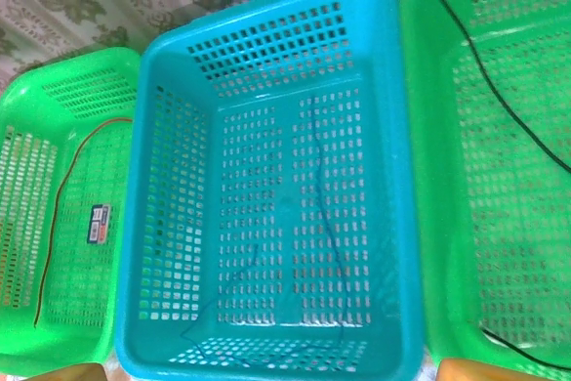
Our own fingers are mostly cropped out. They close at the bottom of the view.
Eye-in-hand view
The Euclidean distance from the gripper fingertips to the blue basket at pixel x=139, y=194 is 31.9 centimetres.
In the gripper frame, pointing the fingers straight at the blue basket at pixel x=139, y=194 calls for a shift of 12.6 centimetres to the left and 5.2 centimetres down.
